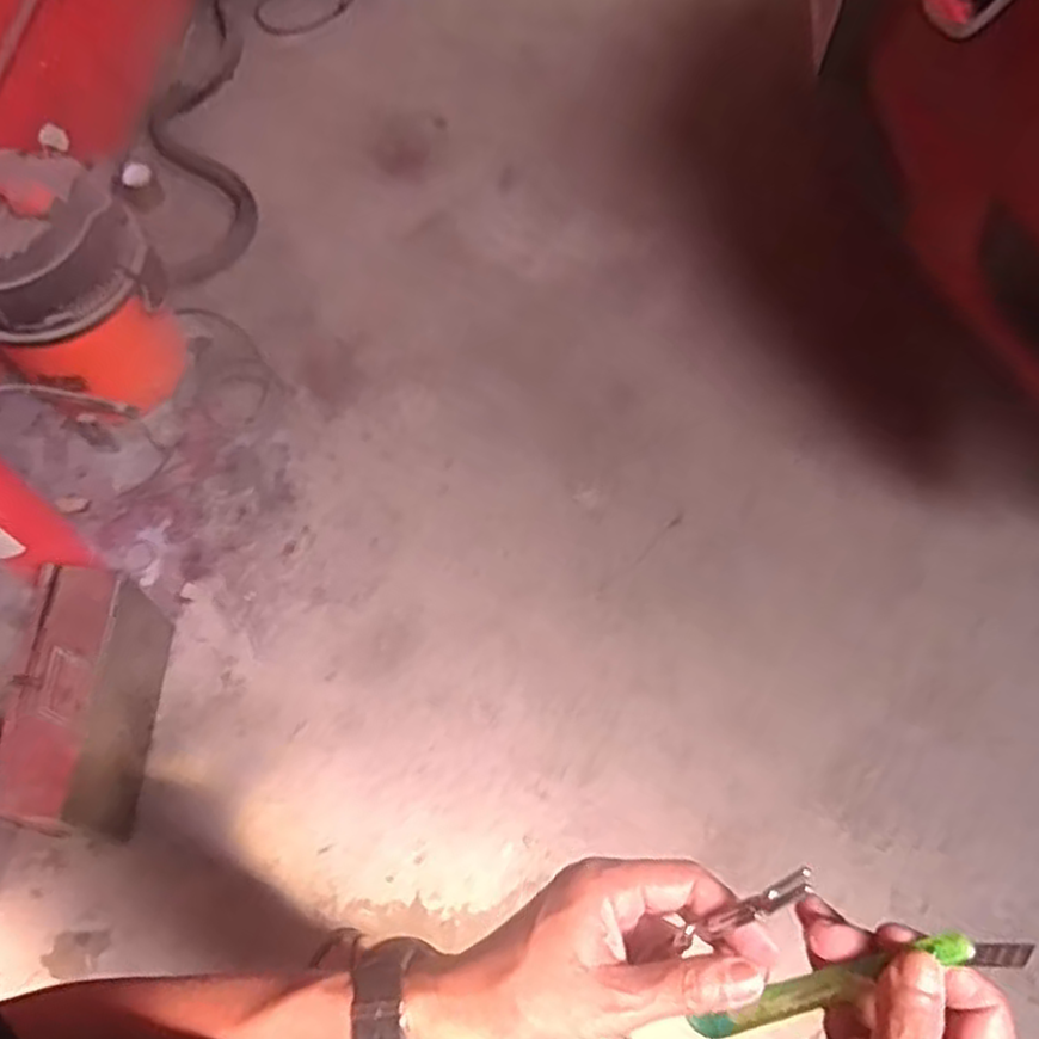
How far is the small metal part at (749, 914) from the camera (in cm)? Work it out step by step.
Edges: (673, 946), (811, 878)
Real size ≈ 6.6 cm
Apparent size = √((811 − 673)² + (946 − 878)²) = 154 px
Focal length ≈ 880 px
Depth = focal length × real size / apparent size = 880 × 6.6 / 154 = 37.7 cm
